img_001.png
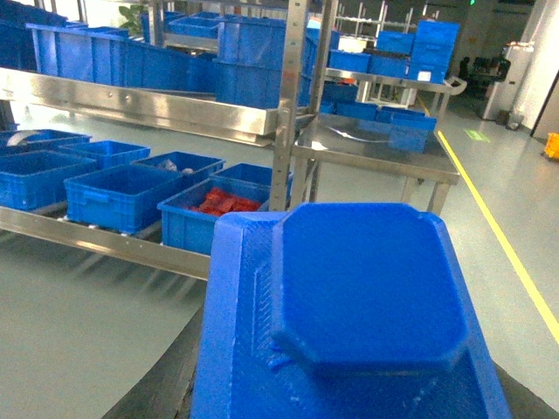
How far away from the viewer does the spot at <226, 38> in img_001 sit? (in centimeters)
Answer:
141.9 cm or so.
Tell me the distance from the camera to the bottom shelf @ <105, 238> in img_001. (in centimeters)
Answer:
133.7 cm from the camera.
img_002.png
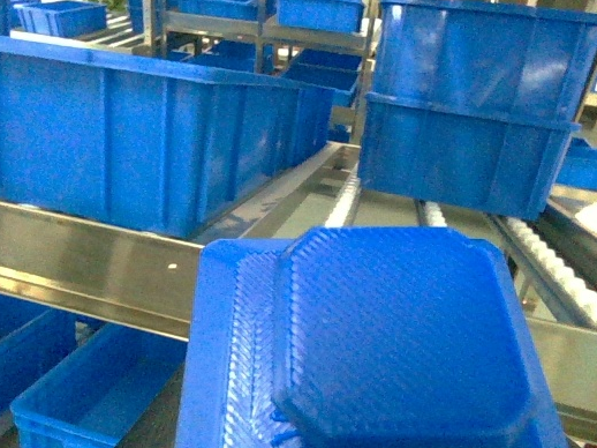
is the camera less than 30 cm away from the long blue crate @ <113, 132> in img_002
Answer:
No
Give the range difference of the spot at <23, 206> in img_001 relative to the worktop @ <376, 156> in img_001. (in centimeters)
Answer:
That's about 24.0 cm.
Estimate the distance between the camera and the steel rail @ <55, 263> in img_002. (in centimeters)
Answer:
Maybe 44.9 cm.
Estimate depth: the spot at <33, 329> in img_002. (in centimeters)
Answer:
It's roughly 94.0 cm from the lens.
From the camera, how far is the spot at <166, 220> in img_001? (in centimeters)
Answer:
It's roughly 128.3 cm from the lens.
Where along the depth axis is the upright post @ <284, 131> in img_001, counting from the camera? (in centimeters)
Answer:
Roughly 112.0 cm from the viewpoint.
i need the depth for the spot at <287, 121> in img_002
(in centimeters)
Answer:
The camera is 82.2 cm from the spot at <287, 121> in img_002.
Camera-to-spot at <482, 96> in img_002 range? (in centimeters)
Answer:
Looks like 78.9 cm.
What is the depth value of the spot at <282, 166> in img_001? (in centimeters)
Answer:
About 117.5 cm.
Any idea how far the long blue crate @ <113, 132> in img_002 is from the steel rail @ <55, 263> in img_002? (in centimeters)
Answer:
About 14.0 cm, straight-line.
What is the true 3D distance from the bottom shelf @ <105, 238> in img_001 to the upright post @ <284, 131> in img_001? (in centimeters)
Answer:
Somewhere around 79.8 cm.
